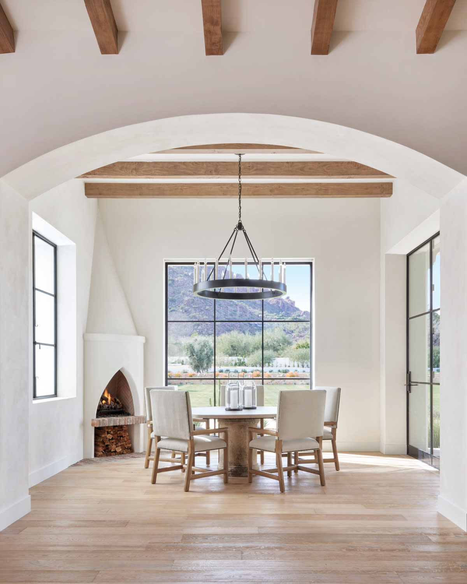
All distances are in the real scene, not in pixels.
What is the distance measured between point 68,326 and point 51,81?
130 inches

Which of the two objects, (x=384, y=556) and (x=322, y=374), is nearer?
(x=384, y=556)

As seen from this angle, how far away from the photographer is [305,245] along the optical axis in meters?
7.55

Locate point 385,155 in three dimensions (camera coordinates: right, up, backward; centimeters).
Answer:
(112, 100, -403)

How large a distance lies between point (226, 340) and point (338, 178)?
2867mm

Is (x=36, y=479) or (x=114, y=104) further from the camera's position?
(x=36, y=479)

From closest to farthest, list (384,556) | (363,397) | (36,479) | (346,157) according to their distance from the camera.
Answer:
(384,556) < (346,157) < (36,479) < (363,397)

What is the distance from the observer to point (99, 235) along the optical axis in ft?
24.5

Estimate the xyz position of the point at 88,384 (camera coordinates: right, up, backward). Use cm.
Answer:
(-179, -115, -675)

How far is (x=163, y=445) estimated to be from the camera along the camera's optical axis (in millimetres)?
5293

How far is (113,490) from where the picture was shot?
16.4ft

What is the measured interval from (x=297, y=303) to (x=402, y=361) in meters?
1.67

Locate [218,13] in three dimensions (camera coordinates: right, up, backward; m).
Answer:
(-0.10, 1.77, -3.47)

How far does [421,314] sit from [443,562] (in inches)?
150

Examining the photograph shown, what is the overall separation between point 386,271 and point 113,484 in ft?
14.3

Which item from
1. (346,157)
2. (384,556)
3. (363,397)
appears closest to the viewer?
(384,556)

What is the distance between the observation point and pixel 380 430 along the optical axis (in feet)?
24.1

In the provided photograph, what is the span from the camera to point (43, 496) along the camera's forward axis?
15.6 feet

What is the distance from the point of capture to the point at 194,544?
3479 mm

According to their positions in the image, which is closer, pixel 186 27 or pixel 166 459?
pixel 186 27

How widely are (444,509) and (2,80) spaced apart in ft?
14.8

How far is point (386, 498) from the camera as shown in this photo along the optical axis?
4.68 meters

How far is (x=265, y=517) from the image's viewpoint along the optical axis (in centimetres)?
409
